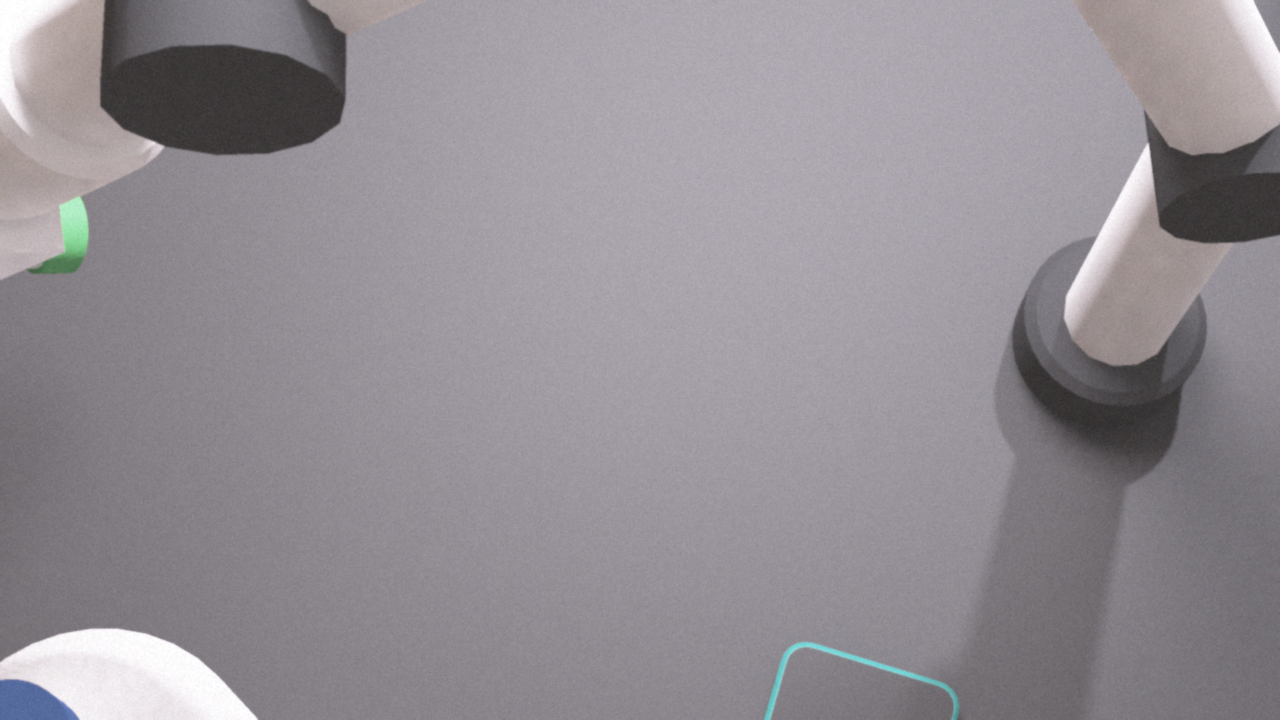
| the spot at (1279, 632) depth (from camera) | 79.4 centimeters |
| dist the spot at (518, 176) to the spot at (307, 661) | 21.5 centimeters |
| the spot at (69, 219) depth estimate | 72.6 centimeters |
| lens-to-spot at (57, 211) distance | 57.1 centimeters |
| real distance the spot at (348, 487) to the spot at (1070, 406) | 28.1 centimeters |
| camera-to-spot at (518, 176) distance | 85.7 centimeters |
